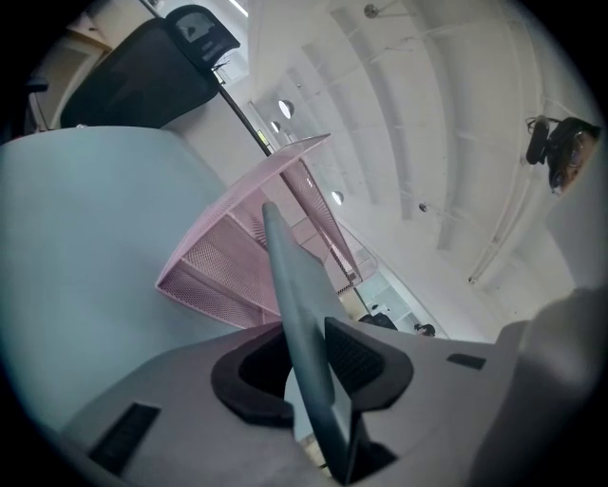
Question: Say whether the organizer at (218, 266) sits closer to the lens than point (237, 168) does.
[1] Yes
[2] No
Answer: [1] Yes

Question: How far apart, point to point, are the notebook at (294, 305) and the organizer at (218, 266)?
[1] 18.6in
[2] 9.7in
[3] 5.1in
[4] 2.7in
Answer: [3] 5.1in

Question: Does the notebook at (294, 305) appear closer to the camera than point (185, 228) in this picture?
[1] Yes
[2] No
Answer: [1] Yes

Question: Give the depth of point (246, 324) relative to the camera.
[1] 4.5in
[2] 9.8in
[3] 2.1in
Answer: [2] 9.8in

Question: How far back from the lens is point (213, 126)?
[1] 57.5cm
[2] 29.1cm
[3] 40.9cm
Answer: [3] 40.9cm

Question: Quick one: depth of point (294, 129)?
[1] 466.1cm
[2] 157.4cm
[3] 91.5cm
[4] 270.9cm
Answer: [1] 466.1cm

